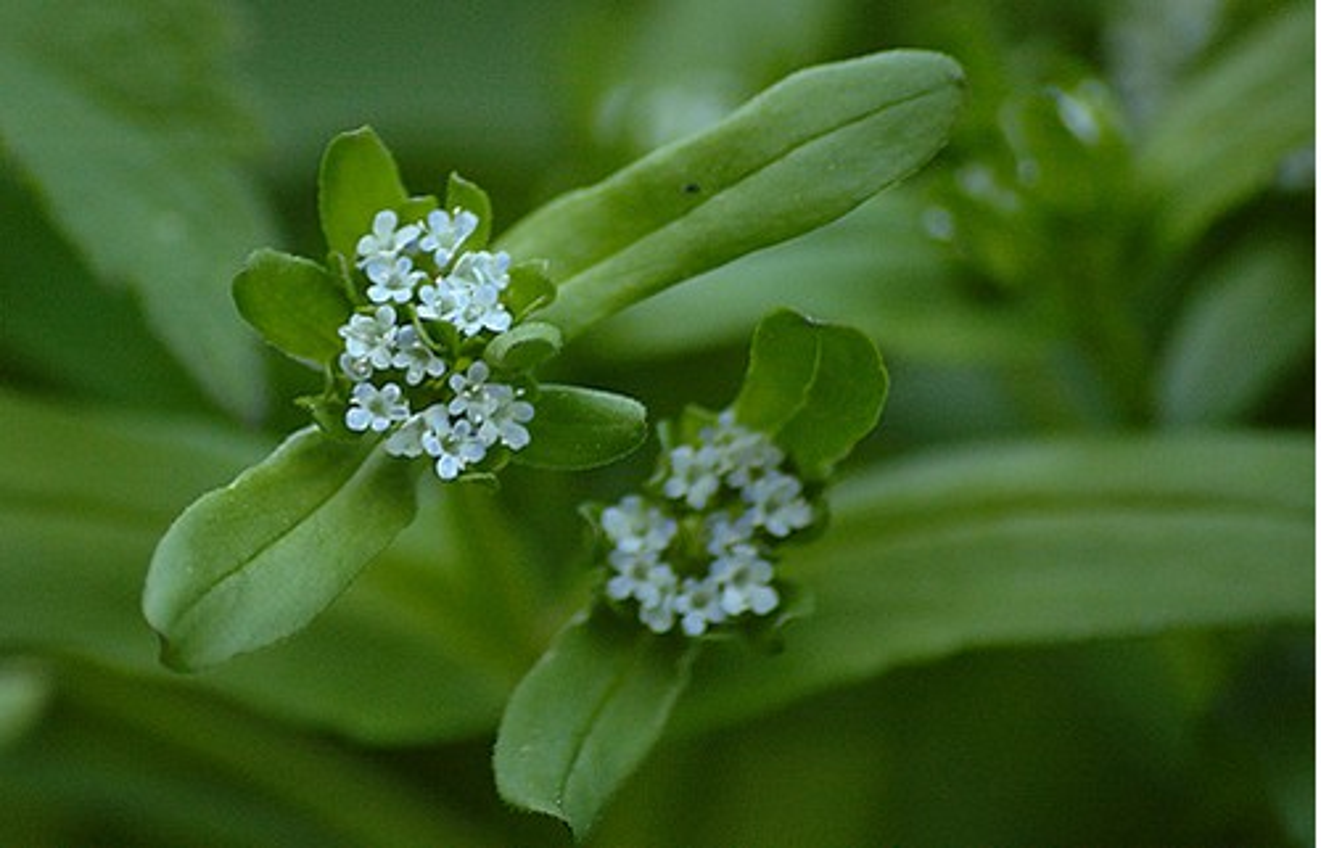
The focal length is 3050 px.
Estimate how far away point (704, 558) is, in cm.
12.9
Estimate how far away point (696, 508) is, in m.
0.129
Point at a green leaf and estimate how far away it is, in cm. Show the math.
Position in the image: (743, 183)
Endpoints: (553, 273), (960, 77)
Size in the image = sqrt((960 - 553)^2 + (273 - 77)^2) = 452 px
Real size: about 1.9 cm
Distance from the camera = focal length * real size / size in the image = 3050 * 1.9 / 452 = 12.8 cm
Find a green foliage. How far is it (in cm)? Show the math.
Position in the image: (273, 548)
Endpoints: (159, 632), (392, 460)
Size in the image = sqrt((392 - 159)^2 + (632 - 460)^2) = 290 px
Real size: about 1.1 cm
Distance from the camera = focal length * real size / size in the image = 3050 * 1.1 / 290 = 11.6 cm
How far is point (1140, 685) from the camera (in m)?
0.159
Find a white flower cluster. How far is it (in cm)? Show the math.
Position in the image: (416, 350)
Endpoints: (413, 225), (447, 479)
Size in the image = sqrt((447 - 413)^2 + (479 - 225)^2) = 256 px
Real size: about 1.0 cm
Distance from the camera = focal length * real size / size in the image = 3050 * 1.0 / 256 = 11.9 cm
